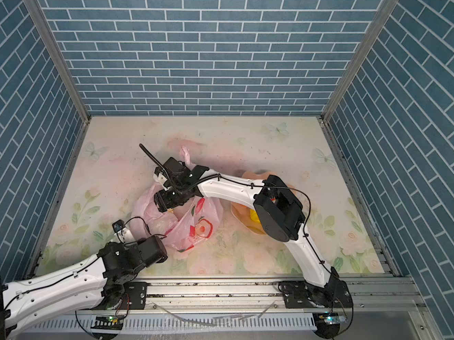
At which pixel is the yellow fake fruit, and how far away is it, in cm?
(254, 212), 54.5 cm
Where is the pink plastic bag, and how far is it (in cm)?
(191, 225), 76.3 cm
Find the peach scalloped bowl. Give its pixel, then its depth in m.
(242, 213), 0.890 m
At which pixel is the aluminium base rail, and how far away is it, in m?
(219, 306), 0.745 m
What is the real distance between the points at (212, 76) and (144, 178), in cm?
52.1
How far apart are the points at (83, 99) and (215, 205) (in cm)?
81.1
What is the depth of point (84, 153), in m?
1.103
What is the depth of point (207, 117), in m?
1.235
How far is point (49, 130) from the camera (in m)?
0.966
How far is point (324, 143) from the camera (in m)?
1.154
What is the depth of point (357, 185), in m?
1.049
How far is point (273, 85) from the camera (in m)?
1.138
